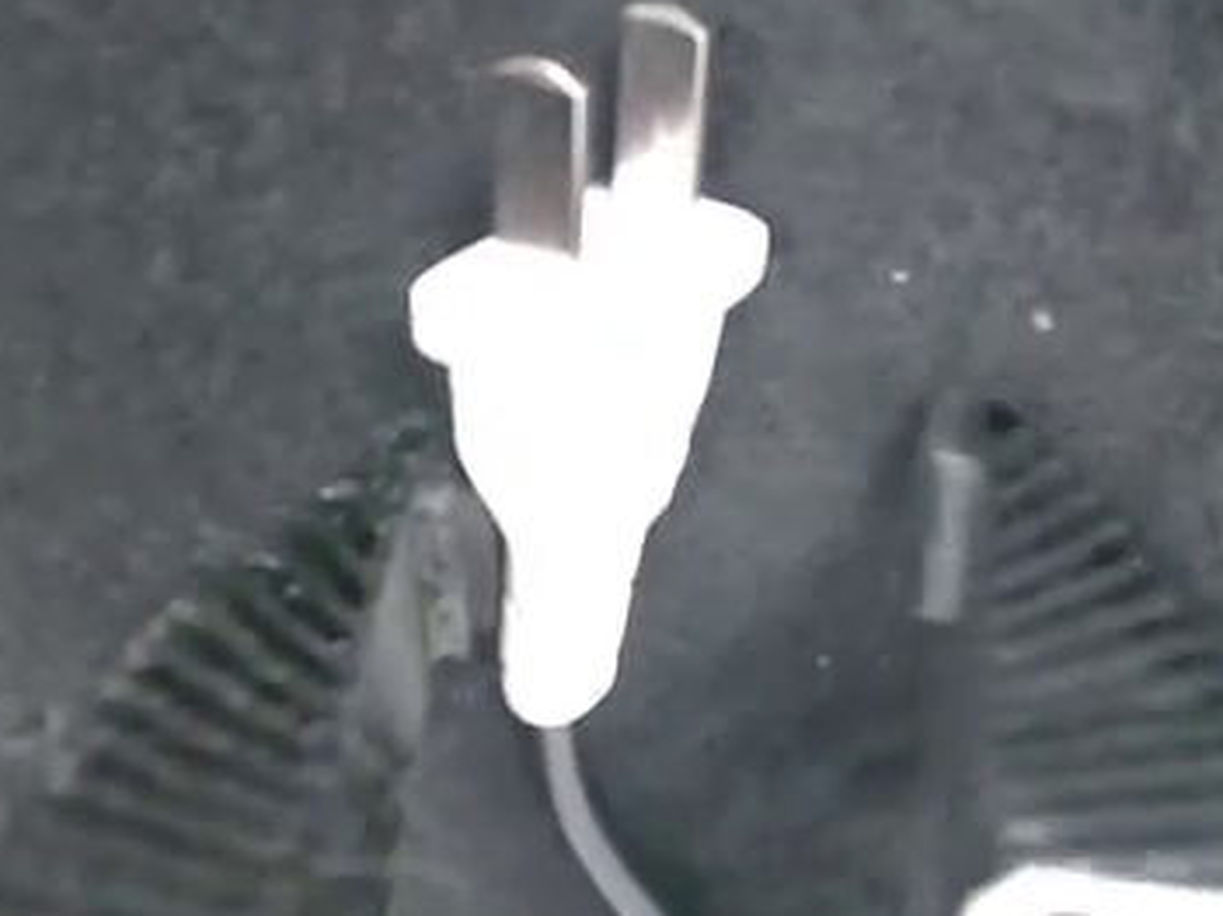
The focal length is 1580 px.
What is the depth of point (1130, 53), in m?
0.108
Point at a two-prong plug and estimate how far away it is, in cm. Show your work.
Location: (576, 350)
Edge pixels: (408, 293), (702, 402)
Apparent size = √((702 − 408)² + (402 − 293)²) = 314 px
True size ≈ 2.2 cm
Depth = focal length × true size / apparent size = 1580 × 2.2 / 314 = 11.1 cm
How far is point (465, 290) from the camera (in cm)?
10.8
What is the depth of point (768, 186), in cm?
11.1
